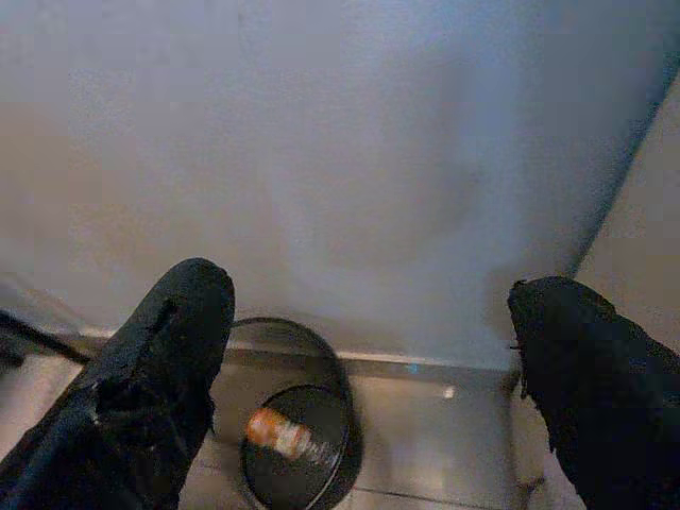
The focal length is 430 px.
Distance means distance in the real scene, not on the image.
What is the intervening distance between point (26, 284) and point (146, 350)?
748 millimetres

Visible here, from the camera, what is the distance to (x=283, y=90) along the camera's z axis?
284 millimetres

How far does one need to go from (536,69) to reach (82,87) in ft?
0.992

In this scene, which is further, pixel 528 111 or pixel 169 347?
pixel 528 111

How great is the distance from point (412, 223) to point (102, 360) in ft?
1.091

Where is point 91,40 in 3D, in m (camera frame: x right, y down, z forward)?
(-0.158, -0.133, 0.272)

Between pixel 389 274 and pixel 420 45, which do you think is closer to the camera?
pixel 420 45

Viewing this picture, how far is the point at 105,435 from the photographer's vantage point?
0.059 metres

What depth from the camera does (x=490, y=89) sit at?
259 millimetres

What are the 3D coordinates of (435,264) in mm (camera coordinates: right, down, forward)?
(95, 13, 430)

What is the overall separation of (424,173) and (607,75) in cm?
12.9

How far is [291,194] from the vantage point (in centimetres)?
37.4

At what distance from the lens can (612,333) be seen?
0.072m

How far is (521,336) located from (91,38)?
0.305 m

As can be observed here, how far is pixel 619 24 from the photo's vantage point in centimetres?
21.8

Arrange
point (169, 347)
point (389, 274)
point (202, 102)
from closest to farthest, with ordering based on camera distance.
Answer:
1. point (169, 347)
2. point (202, 102)
3. point (389, 274)

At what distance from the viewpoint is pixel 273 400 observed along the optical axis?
707 mm

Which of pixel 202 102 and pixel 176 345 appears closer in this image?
pixel 176 345

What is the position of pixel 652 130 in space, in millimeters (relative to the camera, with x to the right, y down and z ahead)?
(184, -71, 251)

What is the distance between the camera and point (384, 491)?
2.163 ft

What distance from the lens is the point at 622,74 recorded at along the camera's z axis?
0.238 meters

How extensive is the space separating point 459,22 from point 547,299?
0.195m

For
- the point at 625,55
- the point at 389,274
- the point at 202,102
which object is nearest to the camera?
the point at 625,55
